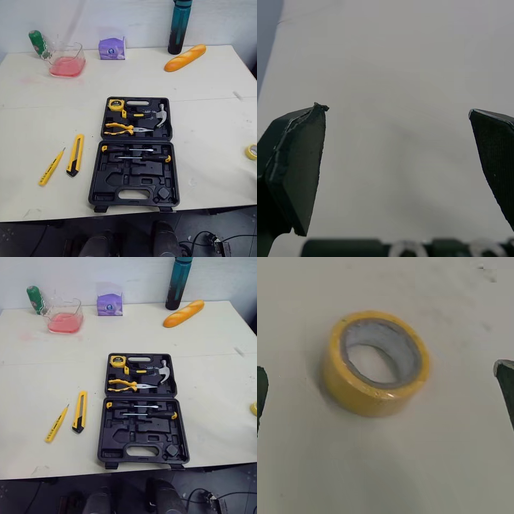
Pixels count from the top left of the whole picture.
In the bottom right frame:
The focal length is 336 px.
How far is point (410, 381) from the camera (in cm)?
13.5
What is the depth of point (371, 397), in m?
0.128
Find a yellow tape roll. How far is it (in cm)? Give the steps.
Pixel: (374, 399)
Endpoints: (334, 325), (408, 399)
Size in pixels = sqrt((408 - 334)^2 + (399 - 325)^2) = 105 px
Actual size: about 4.2 cm
Distance = focal length * actual size / size in pixels = 336 * 4.2 / 105 = 13.4 cm
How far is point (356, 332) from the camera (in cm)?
14.5
